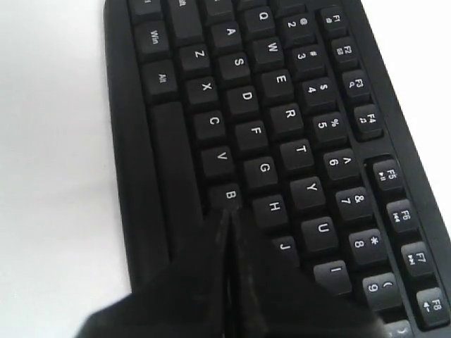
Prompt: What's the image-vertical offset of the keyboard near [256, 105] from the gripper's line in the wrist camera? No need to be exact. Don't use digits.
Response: up four centimetres

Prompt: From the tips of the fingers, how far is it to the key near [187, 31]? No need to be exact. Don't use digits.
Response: twelve centimetres

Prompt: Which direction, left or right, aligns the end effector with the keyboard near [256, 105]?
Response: right

